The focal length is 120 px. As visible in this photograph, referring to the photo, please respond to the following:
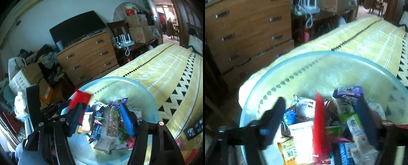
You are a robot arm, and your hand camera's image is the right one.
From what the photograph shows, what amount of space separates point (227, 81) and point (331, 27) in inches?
51.57

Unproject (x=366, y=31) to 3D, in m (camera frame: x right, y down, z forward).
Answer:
(0.389, -0.333, 0.643)

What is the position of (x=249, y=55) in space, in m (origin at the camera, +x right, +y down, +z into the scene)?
(-0.474, -0.207, 0.861)

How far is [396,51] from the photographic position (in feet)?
1.691

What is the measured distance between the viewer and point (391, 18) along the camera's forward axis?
1.336m

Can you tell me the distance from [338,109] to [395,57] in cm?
49.7

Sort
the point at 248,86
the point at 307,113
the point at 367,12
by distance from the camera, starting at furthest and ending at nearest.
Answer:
the point at 367,12
the point at 248,86
the point at 307,113

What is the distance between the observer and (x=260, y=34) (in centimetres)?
83.3

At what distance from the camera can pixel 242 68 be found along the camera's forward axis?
870mm

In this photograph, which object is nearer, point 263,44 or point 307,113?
point 307,113

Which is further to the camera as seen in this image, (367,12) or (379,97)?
(367,12)

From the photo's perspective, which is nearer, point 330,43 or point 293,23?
point 330,43

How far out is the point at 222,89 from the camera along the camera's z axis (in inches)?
37.35

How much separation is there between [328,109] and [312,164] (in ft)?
0.386

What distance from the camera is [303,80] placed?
0.336 meters

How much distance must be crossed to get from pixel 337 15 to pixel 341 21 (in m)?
0.177

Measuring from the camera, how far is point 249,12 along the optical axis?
64.9cm

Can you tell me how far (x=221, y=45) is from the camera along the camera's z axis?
63.3cm

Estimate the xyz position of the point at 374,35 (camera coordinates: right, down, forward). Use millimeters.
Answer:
(436, -301, 618)

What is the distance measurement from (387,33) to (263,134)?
958mm

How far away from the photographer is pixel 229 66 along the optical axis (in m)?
0.773

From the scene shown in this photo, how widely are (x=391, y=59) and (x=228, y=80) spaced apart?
113.8 cm

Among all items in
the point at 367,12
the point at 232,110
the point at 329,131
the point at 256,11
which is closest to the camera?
the point at 329,131
